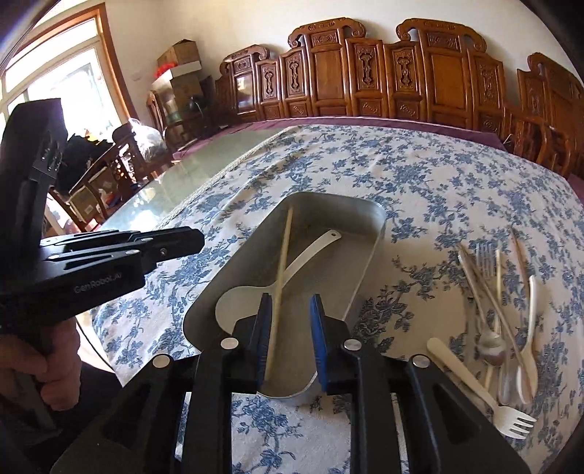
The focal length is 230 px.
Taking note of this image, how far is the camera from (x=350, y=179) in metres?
0.360

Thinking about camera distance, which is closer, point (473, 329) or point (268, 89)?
point (473, 329)

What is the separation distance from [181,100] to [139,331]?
75.03 inches

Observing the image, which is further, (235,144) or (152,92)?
(152,92)

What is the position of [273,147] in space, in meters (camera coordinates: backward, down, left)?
(-0.577, -0.273, 0.047)

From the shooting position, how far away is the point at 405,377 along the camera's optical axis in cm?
6.3

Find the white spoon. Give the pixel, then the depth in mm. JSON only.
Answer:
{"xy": [292, 274], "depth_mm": 225}

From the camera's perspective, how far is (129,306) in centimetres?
26.6

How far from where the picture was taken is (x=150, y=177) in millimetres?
1170

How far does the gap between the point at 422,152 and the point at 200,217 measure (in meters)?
0.484

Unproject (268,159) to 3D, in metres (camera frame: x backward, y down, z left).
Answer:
(-0.518, -0.210, 0.053)

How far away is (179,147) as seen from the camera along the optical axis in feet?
4.723

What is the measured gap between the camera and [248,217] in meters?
0.353

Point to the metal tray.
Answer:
[369, 255]

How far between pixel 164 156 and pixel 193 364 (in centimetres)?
188.9

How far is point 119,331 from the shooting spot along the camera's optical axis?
0.233m

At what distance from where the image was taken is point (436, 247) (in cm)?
22.7

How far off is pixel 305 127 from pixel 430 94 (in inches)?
31.66

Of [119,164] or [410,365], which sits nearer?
[410,365]
